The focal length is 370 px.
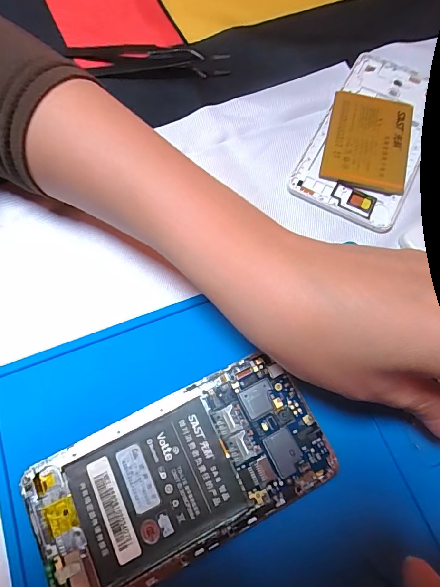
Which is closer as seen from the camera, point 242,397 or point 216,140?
point 242,397

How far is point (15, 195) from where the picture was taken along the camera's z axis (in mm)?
239

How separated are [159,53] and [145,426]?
0.848ft

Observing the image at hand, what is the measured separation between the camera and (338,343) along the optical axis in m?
0.134

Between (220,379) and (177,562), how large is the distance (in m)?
0.083

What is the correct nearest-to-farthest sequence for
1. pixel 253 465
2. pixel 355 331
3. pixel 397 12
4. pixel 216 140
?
pixel 355 331, pixel 253 465, pixel 216 140, pixel 397 12

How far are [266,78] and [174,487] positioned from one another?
27.6 cm

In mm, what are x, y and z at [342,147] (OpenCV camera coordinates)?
(82, -97, 247)

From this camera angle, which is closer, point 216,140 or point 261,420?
point 261,420

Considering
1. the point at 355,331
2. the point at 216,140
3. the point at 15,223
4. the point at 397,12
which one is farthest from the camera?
the point at 397,12

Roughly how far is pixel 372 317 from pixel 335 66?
0.240 meters

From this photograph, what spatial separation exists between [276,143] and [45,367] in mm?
205

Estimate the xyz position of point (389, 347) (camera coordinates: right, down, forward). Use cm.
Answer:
(6.0, 1.9, 13.0)

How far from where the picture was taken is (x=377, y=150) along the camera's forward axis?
0.806 feet

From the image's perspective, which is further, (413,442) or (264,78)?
(264,78)

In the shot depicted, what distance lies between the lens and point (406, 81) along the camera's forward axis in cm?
27.7

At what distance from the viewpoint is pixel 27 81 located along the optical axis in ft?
0.548

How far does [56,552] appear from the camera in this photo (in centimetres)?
16.7

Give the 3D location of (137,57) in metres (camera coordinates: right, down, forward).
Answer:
(-0.063, -0.178, 0.280)

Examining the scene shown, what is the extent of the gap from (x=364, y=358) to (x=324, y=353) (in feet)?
0.046

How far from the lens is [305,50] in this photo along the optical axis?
0.946 ft

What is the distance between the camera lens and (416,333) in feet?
0.422

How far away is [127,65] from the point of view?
28.0cm
